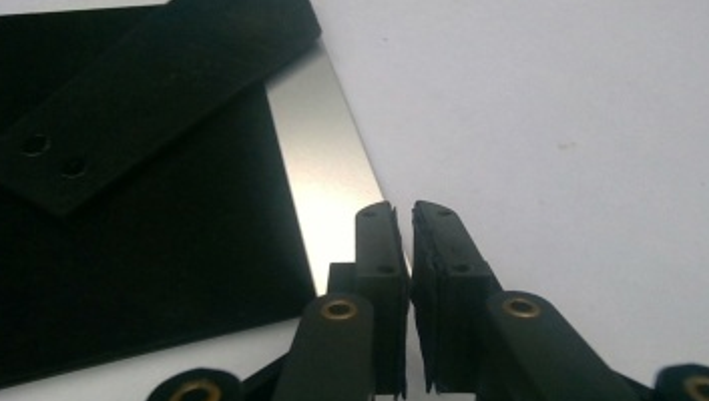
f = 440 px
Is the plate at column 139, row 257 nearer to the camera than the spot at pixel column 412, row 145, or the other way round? Looks like the plate at column 139, row 257.
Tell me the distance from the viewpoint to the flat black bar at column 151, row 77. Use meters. 0.164 m or so.
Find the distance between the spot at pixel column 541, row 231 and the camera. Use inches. Approximately 5.7 in.
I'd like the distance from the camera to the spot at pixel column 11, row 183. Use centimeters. Roughly 13.3 cm from the viewpoint.
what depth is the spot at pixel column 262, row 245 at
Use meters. Roughly 0.132 m from the viewpoint.
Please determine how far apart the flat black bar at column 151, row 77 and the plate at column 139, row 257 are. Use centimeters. Estimated: 7.4 cm.
